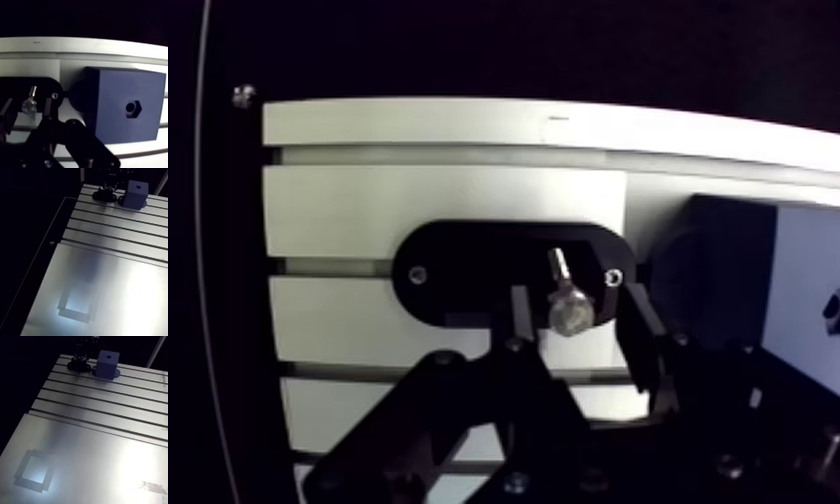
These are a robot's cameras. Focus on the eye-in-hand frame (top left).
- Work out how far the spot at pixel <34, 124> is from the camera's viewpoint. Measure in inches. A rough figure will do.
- 9 in
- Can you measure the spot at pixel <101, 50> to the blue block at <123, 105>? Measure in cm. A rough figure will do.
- 9 cm
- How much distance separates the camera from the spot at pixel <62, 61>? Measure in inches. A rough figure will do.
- 9 in
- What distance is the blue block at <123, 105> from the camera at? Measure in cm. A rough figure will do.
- 16 cm
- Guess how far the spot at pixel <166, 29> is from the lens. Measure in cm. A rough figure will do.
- 24 cm
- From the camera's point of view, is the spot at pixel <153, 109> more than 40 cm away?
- nope
